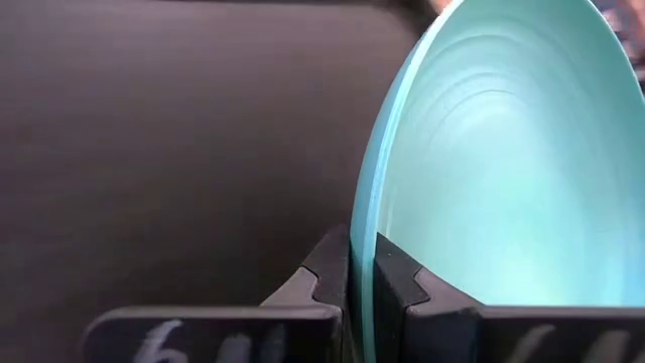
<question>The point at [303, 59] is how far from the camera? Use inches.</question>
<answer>11</answer>
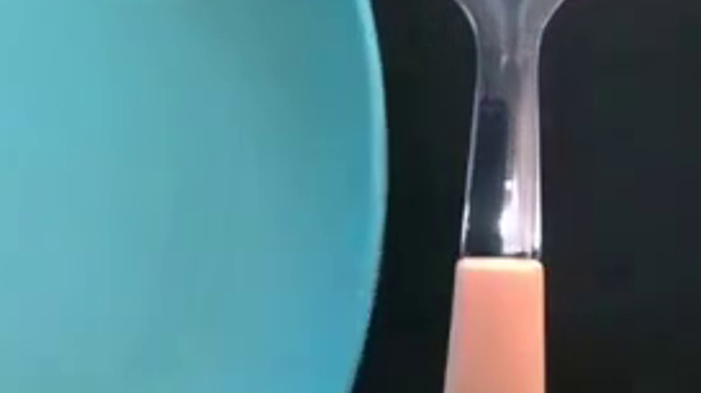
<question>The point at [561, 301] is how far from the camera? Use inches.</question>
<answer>7</answer>
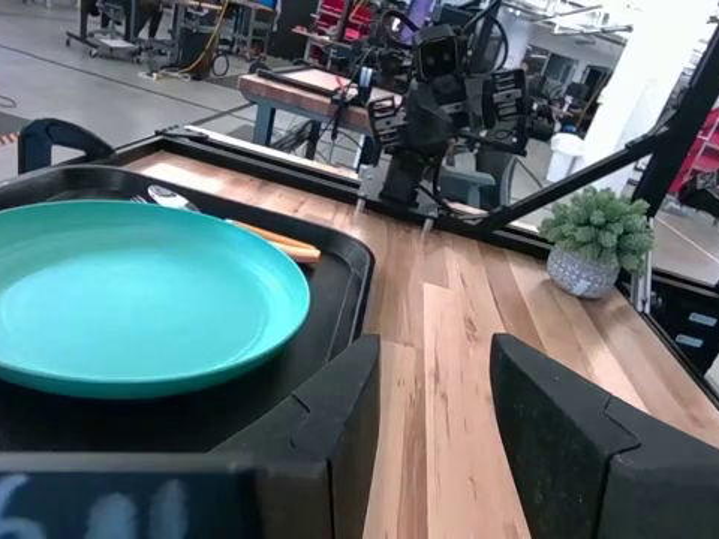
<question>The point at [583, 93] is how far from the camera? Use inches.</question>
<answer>176</answer>
